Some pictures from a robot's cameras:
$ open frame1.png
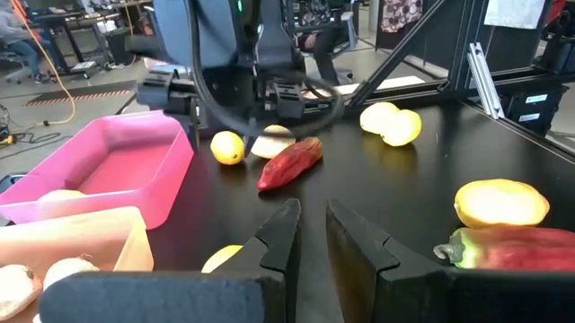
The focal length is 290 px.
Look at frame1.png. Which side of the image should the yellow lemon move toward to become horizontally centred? left
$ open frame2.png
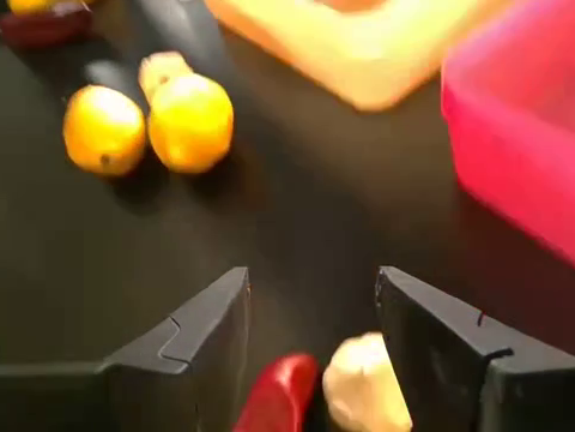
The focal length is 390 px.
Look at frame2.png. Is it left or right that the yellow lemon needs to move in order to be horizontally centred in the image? right
